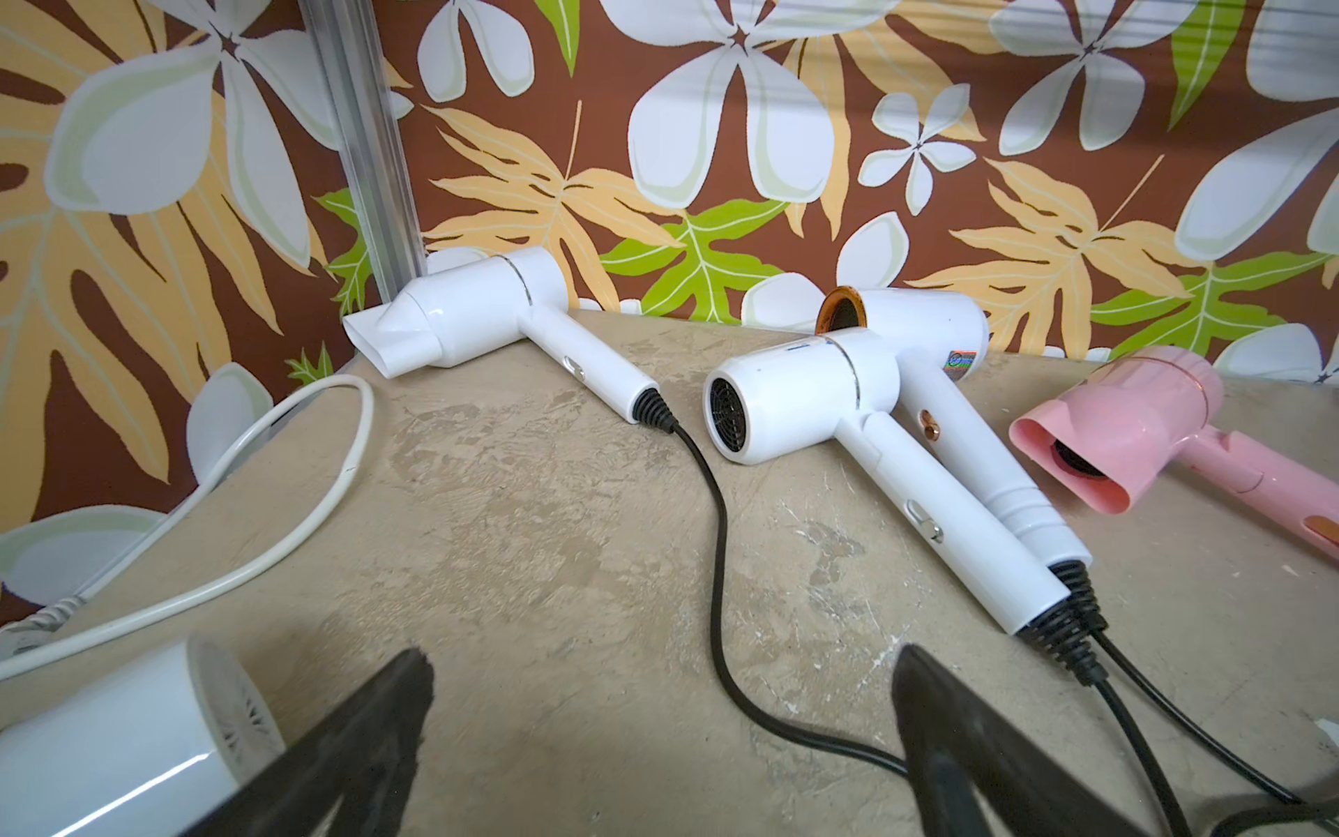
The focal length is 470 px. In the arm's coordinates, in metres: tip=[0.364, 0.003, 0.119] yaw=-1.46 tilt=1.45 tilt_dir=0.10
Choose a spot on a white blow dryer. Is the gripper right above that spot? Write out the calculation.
White blow dryer: at (122, 732)
Spot straight below the gripper: below the image
Error right in the image ≈ -0.136 m
Error up in the image ≈ 0.005 m
Image right, in the arm's axes = (cos(yaw), sin(yaw)) = (cos(-1.46), sin(-1.46)) = (0.111, -0.994)
Image up, in the arm's axes = (-sin(yaw), cos(yaw)) = (0.994, 0.111)
Move = error right × image right + error up × image up = -0.136 × (0.111, -0.994) + 0.005 × (0.994, 0.111) = (-0.010, 0.136) m
Goal = tip + move = (0.364, 0.003) + (-0.010, 0.136) = (0.354, 0.139) m
Distance to move = √((-0.010)² + 0.136²) = 0.136 m
Lined up (within 0.02 m)? 0.136 ≥ 0.02, so no
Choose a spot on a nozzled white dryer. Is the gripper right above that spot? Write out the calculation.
Nozzled white dryer: at (470, 312)
Spot straight below the gripper: below the image
Error right in the image ≈ -0.143 m
Error up in the image ≈ 0.283 m
Image right, in the arm's axes = (cos(yaw), sin(yaw)) = (cos(-1.46), sin(-1.46)) = (0.111, -0.994)
Image up, in the arm's axes = (-sin(yaw), cos(yaw)) = (0.994, 0.111)
Move = error right × image right + error up × image up = -0.143 × (0.111, -0.994) + 0.283 × (0.994, 0.111) = (0.265, 0.174) m
Goal = tip + move = (0.364, 0.003) + (0.265, 0.174) = (0.629, 0.177) m
Distance to move = √(0.265² + 0.174²) = 0.317 m
Lined up (within 0.02 m)? 0.317 ≥ 0.02, so no
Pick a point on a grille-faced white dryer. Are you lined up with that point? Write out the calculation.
Grille-faced white dryer: at (798, 398)
Spot straight below the gripper: below the image
Error right in the image ≈ 0.084 m
Error up in the image ≈ 0.184 m
Image right, in the arm's axes = (cos(yaw), sin(yaw)) = (cos(-1.46), sin(-1.46)) = (0.111, -0.994)
Image up, in the arm's axes = (-sin(yaw), cos(yaw)) = (0.994, 0.111)
Move = error right × image right + error up × image up = 0.084 × (0.111, -0.994) + 0.184 × (0.994, 0.111) = (0.192, -0.063) m
Goal = tip + move = (0.364, 0.003) + (0.192, -0.063) = (0.556, -0.060) m
Distance to move = √(0.192² + (-0.063)²) = 0.202 m
Lined up (within 0.02 m)? 0.202 ≥ 0.02, so no
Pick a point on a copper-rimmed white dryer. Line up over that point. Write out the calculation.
Copper-rimmed white dryer: at (919, 326)
Spot straight below the gripper: below the image
Error right in the image ≈ 0.192 m
Error up in the image ≈ 0.267 m
Image right, in the arm's axes = (cos(yaw), sin(yaw)) = (cos(-1.46), sin(-1.46)) = (0.111, -0.994)
Image up, in the arm's axes = (-sin(yaw), cos(yaw)) = (0.994, 0.111)
Move = error right × image right + error up × image up = 0.192 × (0.111, -0.994) + 0.267 × (0.994, 0.111) = (0.287, -0.161) m
Goal = tip + move = (0.364, 0.003) + (0.287, -0.161) = (0.651, -0.158) m
Distance to move = √(0.287² + (-0.161)²) = 0.329 m
Lined up before the move (within 0.02 m)? 0.329 ≥ 0.02, so no
